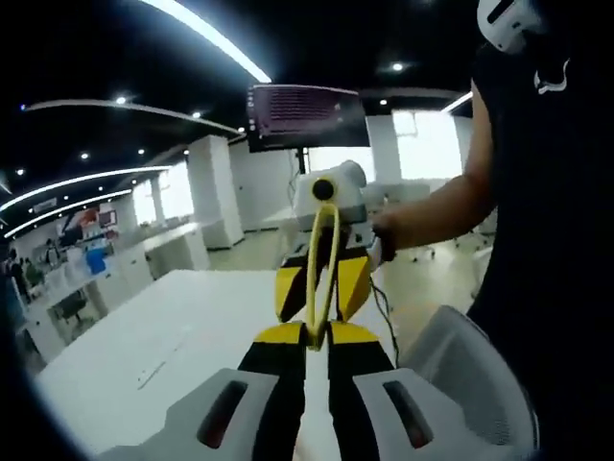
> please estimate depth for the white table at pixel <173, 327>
Approx. 0.52 m
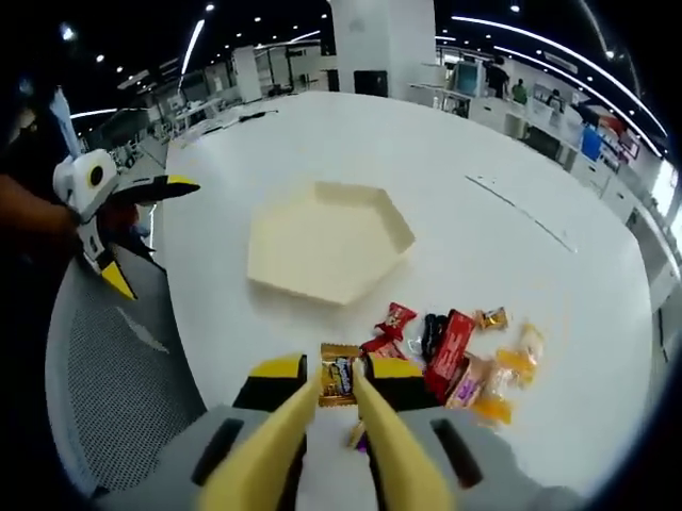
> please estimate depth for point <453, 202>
Approx. 0.35 m
